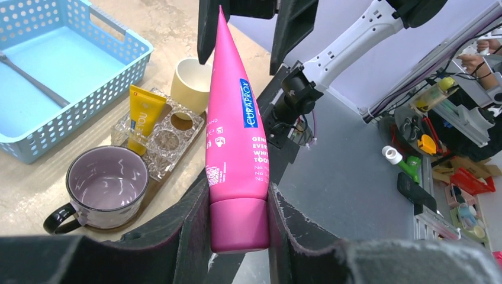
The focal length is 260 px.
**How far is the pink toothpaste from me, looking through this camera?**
I'd say 4.8 inches.

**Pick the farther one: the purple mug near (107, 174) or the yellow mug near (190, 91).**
That's the yellow mug.

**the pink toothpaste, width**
Close to 1.2 inches.

